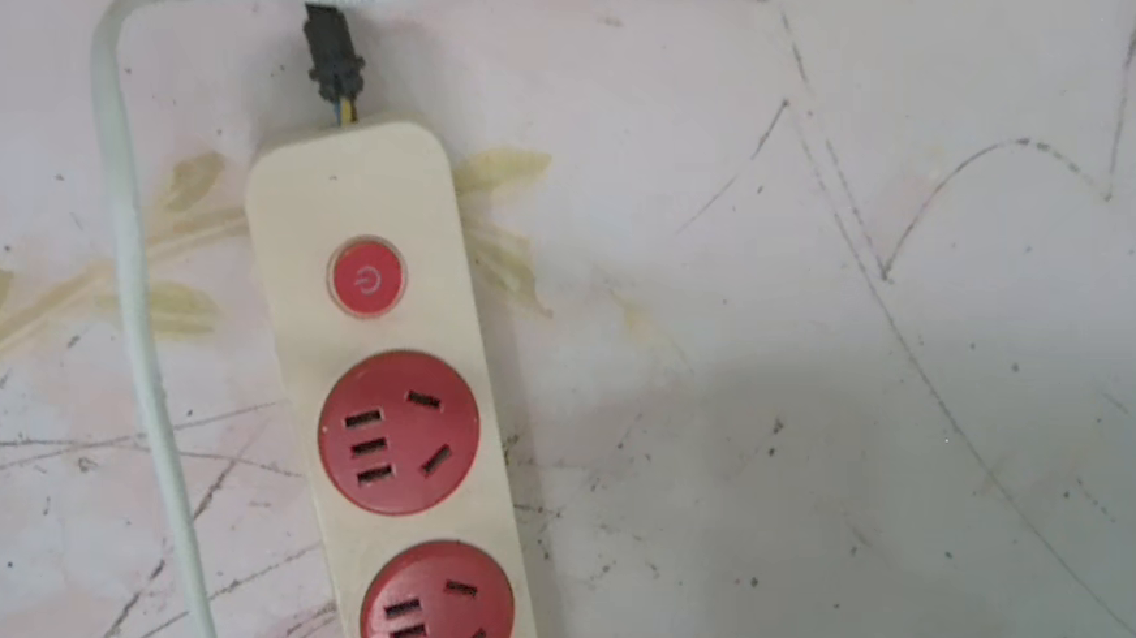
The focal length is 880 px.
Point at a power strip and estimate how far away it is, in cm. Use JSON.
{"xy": [355, 223], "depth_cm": 19.9}
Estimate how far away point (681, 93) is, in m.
0.228
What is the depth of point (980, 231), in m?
0.245
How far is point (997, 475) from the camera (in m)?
0.260
